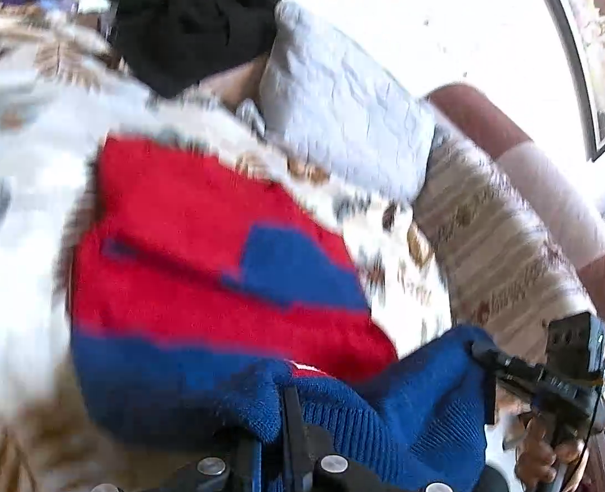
Query: Give me the depth of the spot at pixel 84,333. I need it in cm. No need to be exact. Just the number.
Result: 19
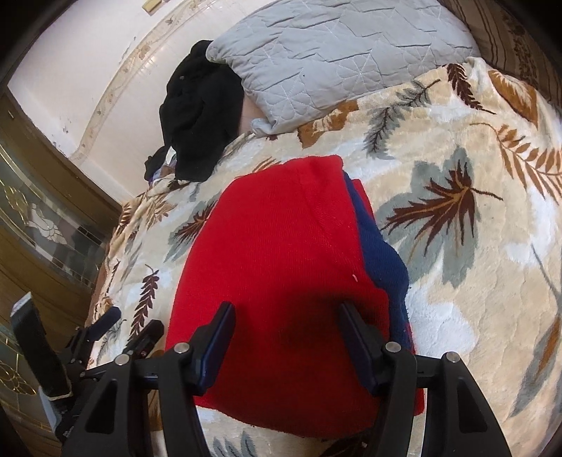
Query: Give me the depth of the spot at pixel 466,284. I need it in cm. No need to be exact. Just the number.
Result: 12
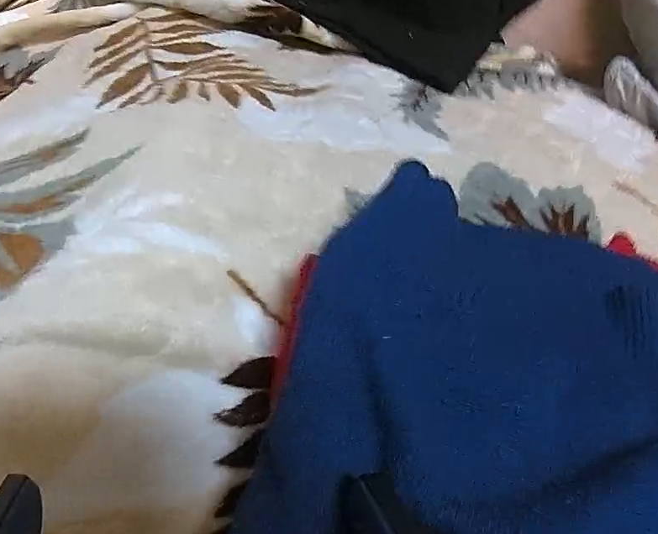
Query: Give me the depth of the spot at pixel 260,357. I need it in cm. No need to be exact. Just the number.
Result: 17
